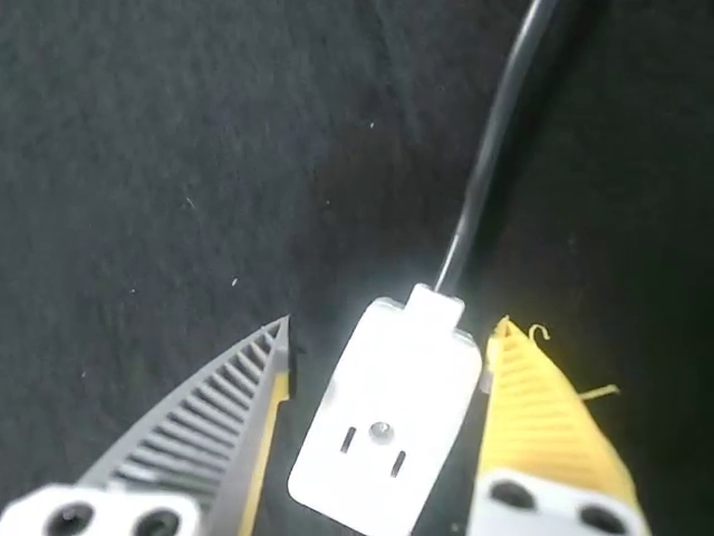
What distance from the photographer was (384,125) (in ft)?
0.461

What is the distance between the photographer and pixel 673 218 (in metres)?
0.128

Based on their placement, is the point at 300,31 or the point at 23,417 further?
the point at 23,417

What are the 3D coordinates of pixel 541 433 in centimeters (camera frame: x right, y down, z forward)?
(3.5, 3.0, 9.0)

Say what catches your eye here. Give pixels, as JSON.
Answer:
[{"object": "white outlet socket", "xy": [391, 429]}]

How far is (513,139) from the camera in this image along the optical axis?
0.134m

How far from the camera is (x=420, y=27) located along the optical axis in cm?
13.5

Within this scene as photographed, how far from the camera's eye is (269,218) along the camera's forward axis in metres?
0.151

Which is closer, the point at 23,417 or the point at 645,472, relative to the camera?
the point at 645,472

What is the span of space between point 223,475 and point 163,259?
9.2cm

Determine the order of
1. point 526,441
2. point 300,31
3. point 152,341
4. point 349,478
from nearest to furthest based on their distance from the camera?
point 526,441 < point 349,478 < point 300,31 < point 152,341

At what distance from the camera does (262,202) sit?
15.0 cm

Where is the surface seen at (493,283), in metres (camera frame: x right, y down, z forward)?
(0.041, 0.006, 0.140)

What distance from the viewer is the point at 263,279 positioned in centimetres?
15.3

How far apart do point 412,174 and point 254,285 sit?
5.7 cm

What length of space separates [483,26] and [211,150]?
8.3cm

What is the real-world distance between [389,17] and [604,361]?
0.108m

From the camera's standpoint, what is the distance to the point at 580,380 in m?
0.138
